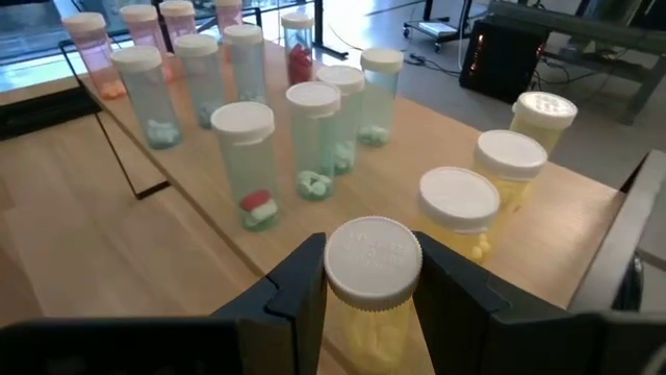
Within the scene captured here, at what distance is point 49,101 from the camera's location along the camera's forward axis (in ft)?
1.778

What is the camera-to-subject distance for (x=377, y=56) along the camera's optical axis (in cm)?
20.7

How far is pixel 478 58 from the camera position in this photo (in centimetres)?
247.4

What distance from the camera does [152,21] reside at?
10.79 inches

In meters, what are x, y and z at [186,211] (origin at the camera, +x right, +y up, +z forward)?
(-0.178, -0.028, 0.391)

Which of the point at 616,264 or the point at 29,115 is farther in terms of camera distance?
the point at 29,115

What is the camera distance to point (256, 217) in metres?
0.176

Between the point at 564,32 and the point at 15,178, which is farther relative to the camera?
the point at 564,32

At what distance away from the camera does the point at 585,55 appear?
93.95 inches

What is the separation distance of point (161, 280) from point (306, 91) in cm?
25.8

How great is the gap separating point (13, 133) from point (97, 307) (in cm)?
37.6

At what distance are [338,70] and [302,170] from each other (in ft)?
0.193

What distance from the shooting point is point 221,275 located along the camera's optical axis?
1.078ft

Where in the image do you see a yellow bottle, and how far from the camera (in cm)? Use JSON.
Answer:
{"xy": [373, 280], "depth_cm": 8.5}

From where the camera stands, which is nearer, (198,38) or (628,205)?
(628,205)

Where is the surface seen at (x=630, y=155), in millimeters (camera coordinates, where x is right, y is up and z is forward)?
(1735, 190, 1998)

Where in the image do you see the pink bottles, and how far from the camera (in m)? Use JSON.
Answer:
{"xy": [90, 47], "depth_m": 0.259}

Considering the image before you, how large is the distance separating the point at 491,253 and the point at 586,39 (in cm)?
274.7

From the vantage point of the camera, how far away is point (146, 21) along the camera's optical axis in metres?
0.271
